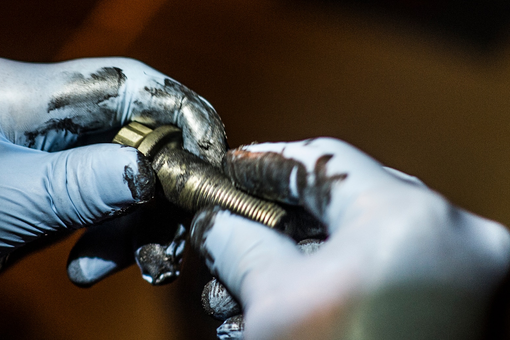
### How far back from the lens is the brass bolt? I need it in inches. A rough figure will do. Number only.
6

